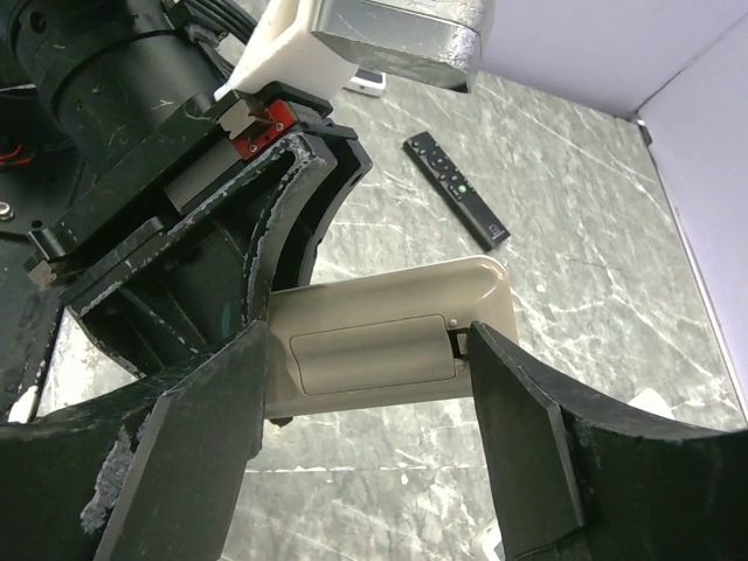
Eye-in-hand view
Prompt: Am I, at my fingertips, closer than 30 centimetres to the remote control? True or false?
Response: False

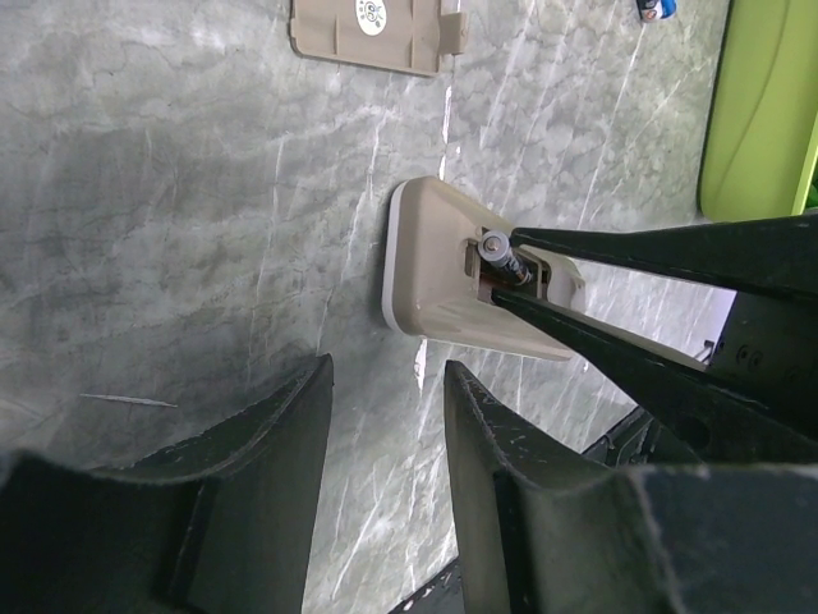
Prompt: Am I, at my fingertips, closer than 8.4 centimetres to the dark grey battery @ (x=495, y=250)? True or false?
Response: True

